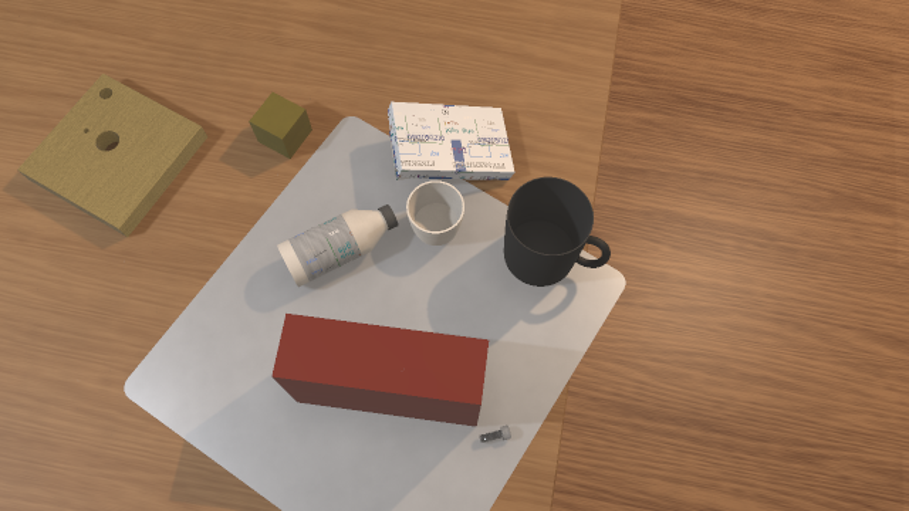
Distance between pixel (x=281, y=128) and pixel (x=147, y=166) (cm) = 17.8
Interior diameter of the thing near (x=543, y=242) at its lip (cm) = 9.3
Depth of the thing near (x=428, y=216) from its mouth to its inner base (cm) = 4.7
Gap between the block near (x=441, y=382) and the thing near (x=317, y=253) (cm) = 6.9
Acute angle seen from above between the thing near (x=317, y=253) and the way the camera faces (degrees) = 60
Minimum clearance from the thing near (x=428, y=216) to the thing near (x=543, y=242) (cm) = 5.2
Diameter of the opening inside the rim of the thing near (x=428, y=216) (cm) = 6.5
